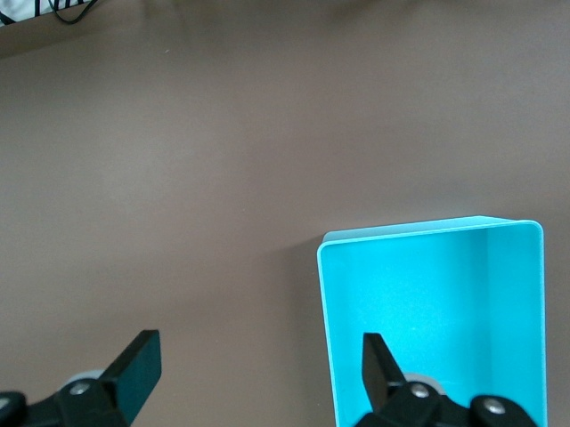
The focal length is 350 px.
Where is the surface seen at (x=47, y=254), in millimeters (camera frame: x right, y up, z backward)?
(-362, -61, -516)

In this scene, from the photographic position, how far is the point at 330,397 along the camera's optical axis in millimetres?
512

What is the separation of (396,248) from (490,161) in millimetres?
165

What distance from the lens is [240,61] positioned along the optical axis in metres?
0.455

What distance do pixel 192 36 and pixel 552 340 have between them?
0.637m

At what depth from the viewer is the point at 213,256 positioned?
49.6cm

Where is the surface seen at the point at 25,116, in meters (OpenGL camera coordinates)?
(-0.375, 0.142, -0.489)

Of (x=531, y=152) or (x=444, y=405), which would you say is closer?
(x=444, y=405)

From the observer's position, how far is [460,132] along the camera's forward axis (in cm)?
44.5

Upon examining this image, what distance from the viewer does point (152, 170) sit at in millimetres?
485

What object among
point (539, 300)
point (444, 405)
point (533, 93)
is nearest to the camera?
point (444, 405)

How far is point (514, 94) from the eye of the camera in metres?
0.433

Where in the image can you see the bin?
(329, 268)

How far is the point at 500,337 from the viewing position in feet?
1.453

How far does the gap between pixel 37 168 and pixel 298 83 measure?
0.396 meters

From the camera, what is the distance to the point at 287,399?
51.9 cm

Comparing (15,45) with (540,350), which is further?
(15,45)

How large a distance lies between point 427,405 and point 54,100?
57.4 centimetres
